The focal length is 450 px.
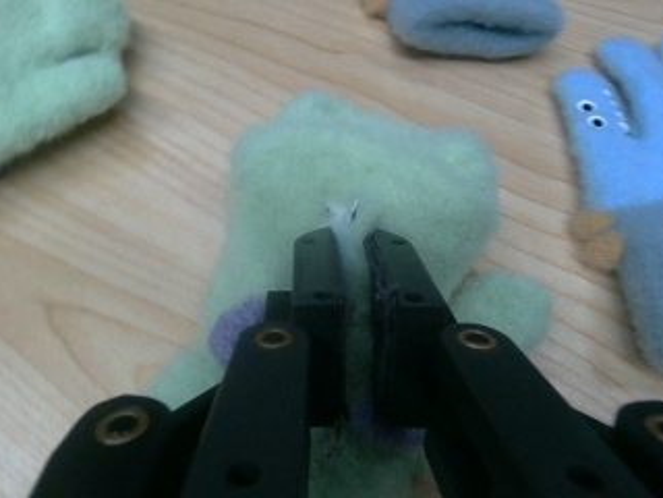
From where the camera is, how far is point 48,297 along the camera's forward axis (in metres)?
0.115

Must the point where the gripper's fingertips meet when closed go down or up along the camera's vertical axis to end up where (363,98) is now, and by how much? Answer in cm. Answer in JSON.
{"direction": "up", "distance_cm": 5.9}

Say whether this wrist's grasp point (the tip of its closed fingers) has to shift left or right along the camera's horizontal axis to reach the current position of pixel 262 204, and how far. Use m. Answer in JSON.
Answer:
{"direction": "left", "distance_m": 0.017}

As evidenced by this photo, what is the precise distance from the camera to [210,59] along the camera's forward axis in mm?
164

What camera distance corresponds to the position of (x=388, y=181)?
0.296 ft

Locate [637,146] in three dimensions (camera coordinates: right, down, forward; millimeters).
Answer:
(93, -31, 143)

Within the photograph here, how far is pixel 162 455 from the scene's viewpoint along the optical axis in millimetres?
52

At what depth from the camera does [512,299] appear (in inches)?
3.96

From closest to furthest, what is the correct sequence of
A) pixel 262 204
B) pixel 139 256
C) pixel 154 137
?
pixel 262 204, pixel 139 256, pixel 154 137

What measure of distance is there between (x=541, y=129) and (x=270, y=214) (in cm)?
10.8

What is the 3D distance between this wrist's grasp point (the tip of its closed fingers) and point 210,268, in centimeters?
3.7

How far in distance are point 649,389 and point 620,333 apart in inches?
0.57

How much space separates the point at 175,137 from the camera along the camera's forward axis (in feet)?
0.475

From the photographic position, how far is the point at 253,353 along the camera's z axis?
2.56 inches

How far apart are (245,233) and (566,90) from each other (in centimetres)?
12.6

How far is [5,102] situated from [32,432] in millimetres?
89

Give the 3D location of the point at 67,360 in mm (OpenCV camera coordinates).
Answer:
(-66, 28, 108)

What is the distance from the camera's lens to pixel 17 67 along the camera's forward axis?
124 millimetres

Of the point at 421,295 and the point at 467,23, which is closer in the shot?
the point at 421,295

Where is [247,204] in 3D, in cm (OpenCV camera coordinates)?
(-1.9, -1.0, 9.9)

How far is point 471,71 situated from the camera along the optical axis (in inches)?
6.66

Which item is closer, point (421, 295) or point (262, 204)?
point (421, 295)

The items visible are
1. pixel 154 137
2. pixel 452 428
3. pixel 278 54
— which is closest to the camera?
pixel 452 428

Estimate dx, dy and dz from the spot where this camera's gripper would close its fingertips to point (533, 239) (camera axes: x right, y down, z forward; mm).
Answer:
(57, -9, 22)

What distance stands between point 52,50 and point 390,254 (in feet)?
0.400

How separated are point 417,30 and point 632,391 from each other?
127mm

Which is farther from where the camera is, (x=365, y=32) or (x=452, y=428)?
(x=365, y=32)
